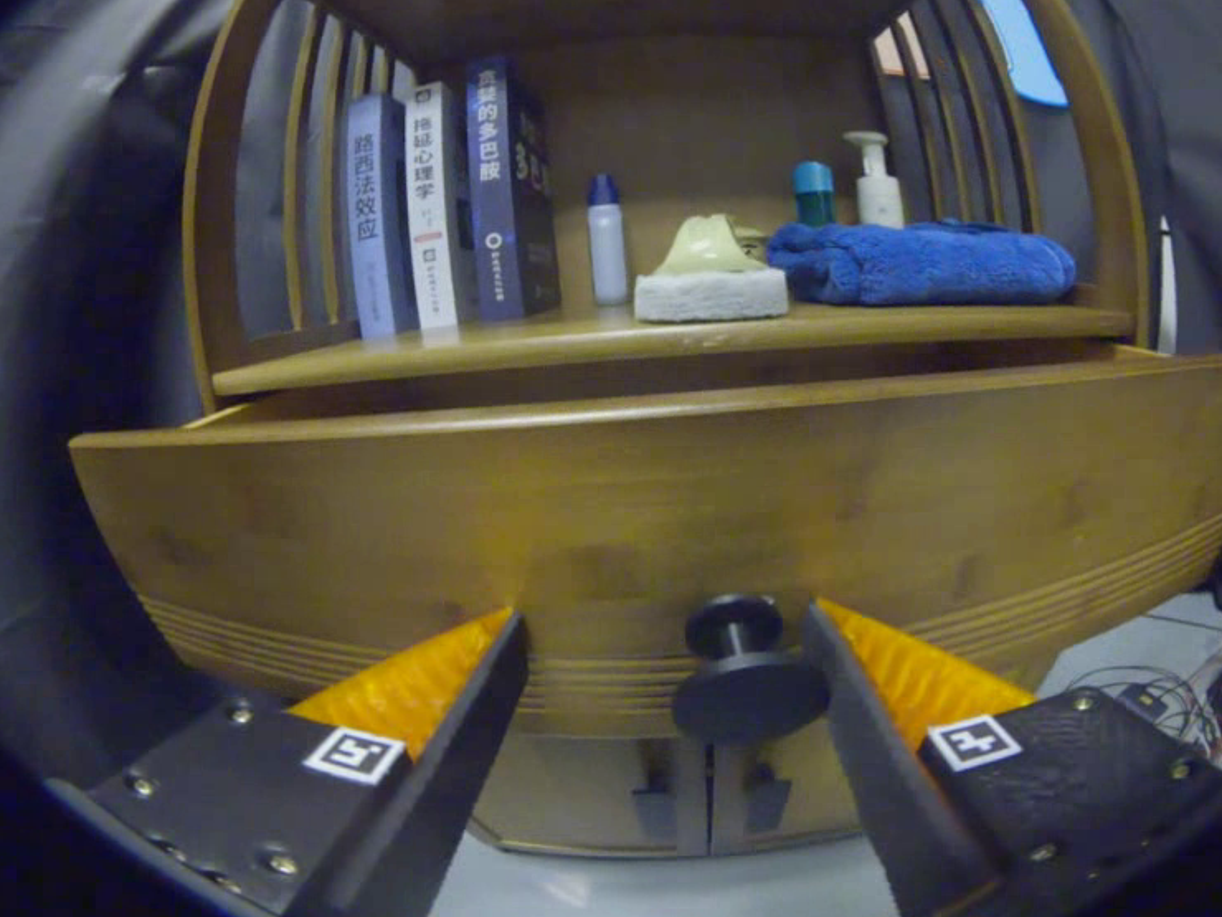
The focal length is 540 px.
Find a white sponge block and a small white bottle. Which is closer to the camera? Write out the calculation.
White sponge block: pixel (676, 296), depth ≈ 23.8 cm
Small white bottle: pixel (603, 205), depth ≈ 45.1 cm
Comparison: 23.8 < 45.1
Closer to the camera: white sponge block
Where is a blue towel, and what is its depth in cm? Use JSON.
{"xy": [940, 263], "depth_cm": 26.2}
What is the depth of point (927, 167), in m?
0.433
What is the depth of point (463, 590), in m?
0.149
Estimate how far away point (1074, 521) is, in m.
0.152
